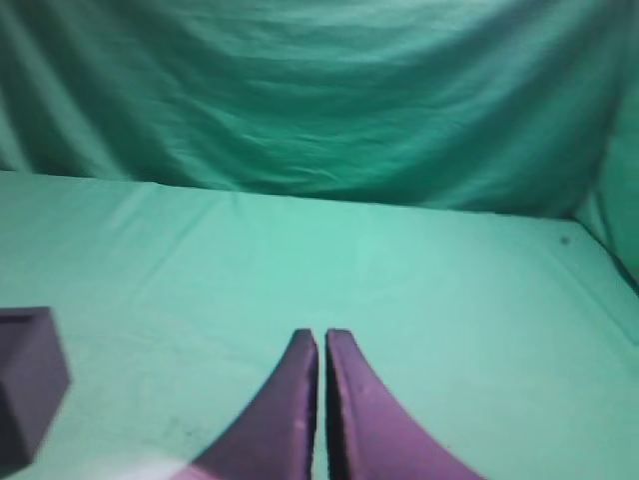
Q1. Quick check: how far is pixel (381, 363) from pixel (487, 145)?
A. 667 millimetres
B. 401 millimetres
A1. B

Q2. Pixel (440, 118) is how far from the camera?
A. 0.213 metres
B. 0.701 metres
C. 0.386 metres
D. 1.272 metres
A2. B

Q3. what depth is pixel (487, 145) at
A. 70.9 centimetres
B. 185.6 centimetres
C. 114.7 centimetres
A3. A

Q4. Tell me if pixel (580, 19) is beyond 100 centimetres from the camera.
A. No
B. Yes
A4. A

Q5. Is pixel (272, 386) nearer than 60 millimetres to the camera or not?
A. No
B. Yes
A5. A

